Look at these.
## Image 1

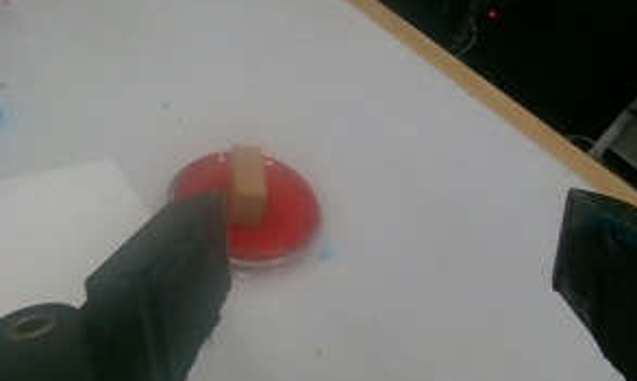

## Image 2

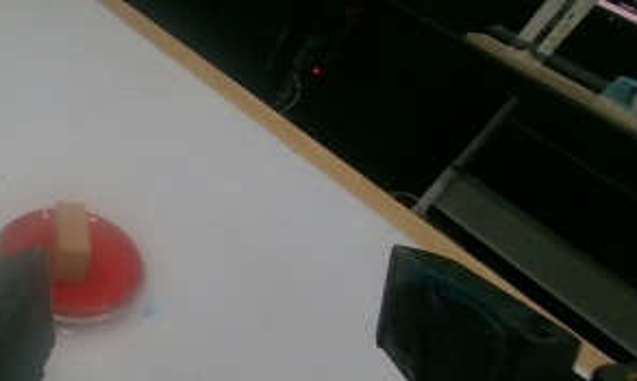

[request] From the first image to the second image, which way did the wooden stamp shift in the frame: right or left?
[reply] left
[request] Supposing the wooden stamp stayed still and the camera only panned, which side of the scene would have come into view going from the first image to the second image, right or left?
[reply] right
